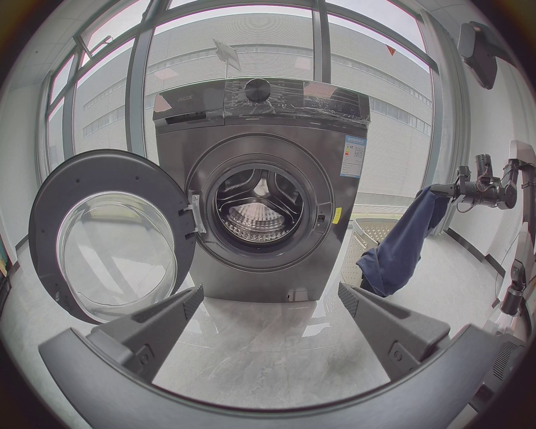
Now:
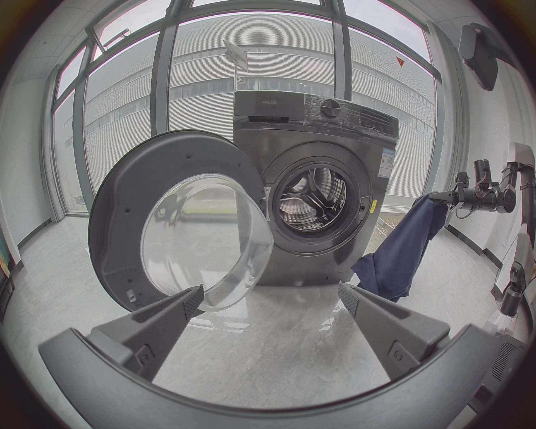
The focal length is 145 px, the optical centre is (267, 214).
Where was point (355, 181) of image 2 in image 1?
[308, 184]
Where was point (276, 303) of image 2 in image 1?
[229, 318]
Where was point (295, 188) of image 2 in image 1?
[256, 192]
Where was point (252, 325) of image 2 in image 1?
[199, 340]
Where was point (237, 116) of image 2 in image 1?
[157, 120]
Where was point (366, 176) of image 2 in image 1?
[324, 176]
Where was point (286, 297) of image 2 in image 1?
[241, 313]
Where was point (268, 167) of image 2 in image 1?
[193, 172]
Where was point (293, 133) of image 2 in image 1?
[214, 130]
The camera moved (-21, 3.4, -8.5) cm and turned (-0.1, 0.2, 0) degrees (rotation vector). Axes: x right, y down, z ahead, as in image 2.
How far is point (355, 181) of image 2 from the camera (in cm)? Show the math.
Same point in image 1: (308, 184)
Lens distortion: too large to triangulate
Depth ≈ 47.0 cm
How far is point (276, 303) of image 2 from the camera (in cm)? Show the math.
Same point in image 1: (229, 318)
Lens distortion: too large to triangulate
Depth ≈ 62.3 cm
